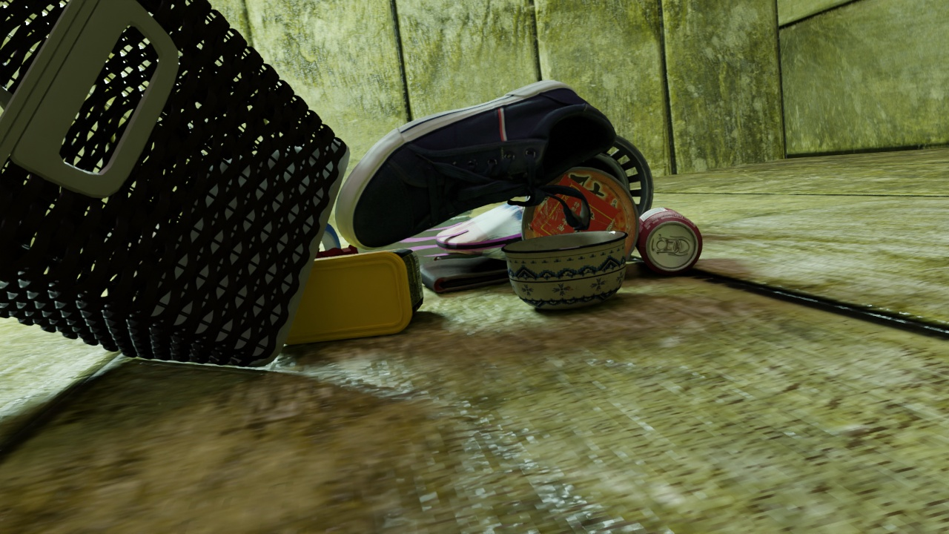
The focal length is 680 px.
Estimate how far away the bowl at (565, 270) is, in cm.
62.8
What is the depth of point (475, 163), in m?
0.580
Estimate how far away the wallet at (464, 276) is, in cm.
82.3
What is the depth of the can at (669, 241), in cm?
74.1
